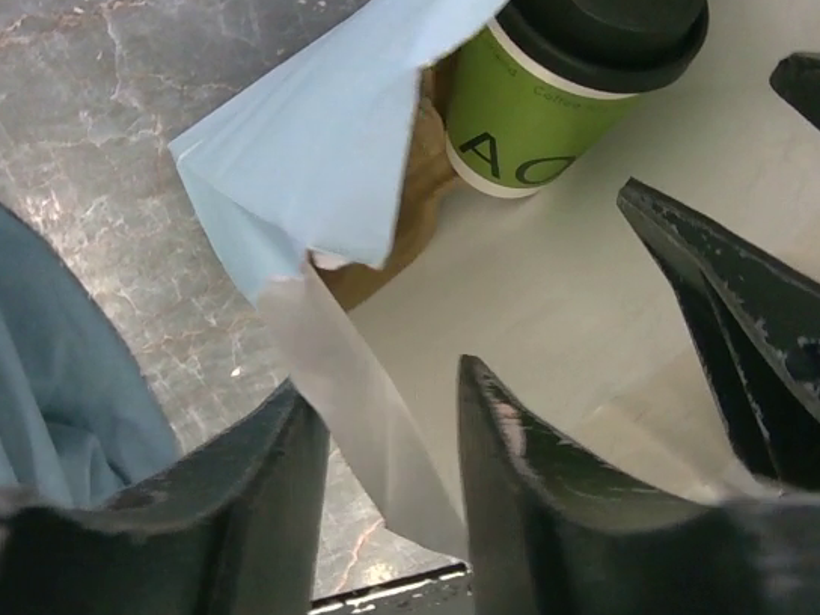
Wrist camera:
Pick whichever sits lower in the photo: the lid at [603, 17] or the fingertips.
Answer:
The fingertips
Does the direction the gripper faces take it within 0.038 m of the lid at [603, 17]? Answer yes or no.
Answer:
No
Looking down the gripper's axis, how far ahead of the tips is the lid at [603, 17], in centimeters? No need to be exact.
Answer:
12
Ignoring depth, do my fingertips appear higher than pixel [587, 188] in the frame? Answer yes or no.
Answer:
No
